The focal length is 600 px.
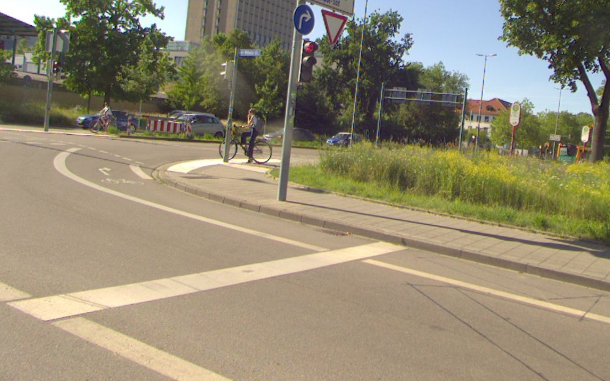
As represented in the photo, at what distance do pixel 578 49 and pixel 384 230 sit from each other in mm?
17765

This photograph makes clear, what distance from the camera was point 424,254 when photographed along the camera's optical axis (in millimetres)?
9076

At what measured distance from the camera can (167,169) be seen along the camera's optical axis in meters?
16.7

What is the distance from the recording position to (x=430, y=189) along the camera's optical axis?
14463mm

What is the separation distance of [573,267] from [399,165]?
700cm

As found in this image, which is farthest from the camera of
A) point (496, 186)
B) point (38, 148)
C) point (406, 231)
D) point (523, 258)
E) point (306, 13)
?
point (38, 148)

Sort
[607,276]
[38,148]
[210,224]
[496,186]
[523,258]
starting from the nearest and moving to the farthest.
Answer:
[607,276] < [523,258] < [210,224] < [496,186] < [38,148]

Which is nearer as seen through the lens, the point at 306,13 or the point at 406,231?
the point at 406,231

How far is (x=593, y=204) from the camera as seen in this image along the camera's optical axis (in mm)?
12299

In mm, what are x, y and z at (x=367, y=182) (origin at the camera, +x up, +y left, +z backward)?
(199, -1590, -15155)

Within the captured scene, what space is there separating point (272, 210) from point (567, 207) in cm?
633

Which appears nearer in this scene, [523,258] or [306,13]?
[523,258]

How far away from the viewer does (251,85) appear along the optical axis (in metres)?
68.5

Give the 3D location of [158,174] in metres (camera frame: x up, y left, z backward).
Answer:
(0.42, 3.71, -15.79)

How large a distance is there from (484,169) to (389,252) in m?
6.88

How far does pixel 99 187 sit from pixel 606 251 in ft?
31.2

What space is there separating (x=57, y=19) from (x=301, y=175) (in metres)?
44.5

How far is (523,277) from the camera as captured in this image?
8.14 meters

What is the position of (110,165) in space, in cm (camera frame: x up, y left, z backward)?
(65, 505, -1625)

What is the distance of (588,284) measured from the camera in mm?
8058

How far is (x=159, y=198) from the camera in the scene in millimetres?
11772

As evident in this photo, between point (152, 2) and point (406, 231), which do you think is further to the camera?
point (152, 2)

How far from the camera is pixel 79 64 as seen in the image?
51.5 m
